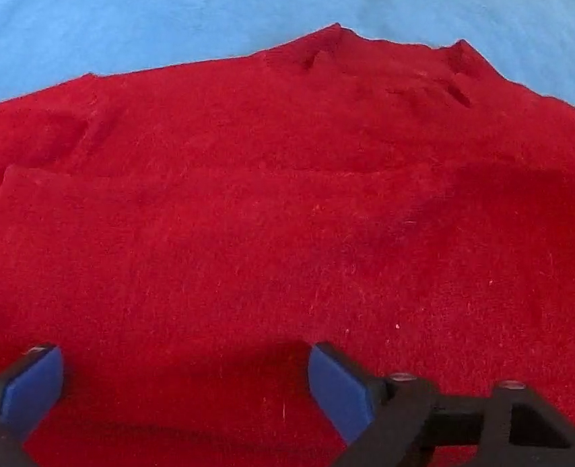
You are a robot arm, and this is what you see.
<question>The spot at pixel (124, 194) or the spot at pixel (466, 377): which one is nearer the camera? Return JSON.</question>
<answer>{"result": "spot at pixel (466, 377)"}</answer>
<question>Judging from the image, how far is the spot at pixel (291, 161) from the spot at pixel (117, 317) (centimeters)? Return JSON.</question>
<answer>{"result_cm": 9.7}</answer>
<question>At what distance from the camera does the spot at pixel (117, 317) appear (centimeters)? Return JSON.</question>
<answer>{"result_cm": 14.4}</answer>
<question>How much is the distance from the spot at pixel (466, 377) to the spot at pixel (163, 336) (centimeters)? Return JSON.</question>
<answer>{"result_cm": 9.7}</answer>
